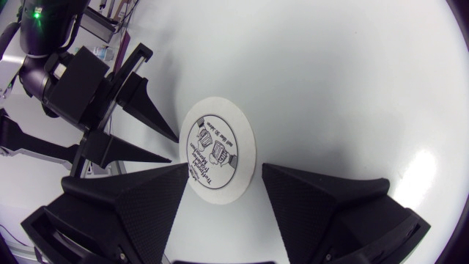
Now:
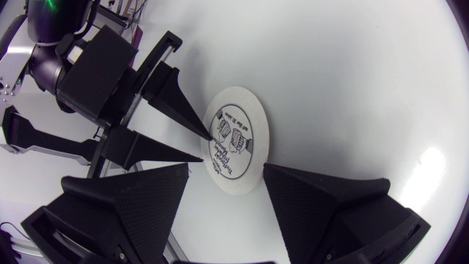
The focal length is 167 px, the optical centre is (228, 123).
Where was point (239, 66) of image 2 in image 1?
[207, 75]
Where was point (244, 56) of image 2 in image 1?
[212, 65]
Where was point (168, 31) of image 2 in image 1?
[140, 43]
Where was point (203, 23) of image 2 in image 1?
[180, 32]
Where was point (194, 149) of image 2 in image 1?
[167, 156]
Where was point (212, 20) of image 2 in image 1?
[187, 28]
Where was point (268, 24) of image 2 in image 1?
[236, 32]
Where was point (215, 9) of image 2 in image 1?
[192, 18]
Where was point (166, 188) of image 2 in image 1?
on the gripper
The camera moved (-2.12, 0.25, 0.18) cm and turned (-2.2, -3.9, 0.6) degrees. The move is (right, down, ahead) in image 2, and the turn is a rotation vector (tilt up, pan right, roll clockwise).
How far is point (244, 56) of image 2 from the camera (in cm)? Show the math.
In image 1: (212, 65)
Lens distortion: too large to triangulate
Estimated depth: about 15.0 cm
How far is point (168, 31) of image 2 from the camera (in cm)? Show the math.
In image 1: (140, 43)
Lens distortion: too large to triangulate
Estimated depth: about 13.9 cm
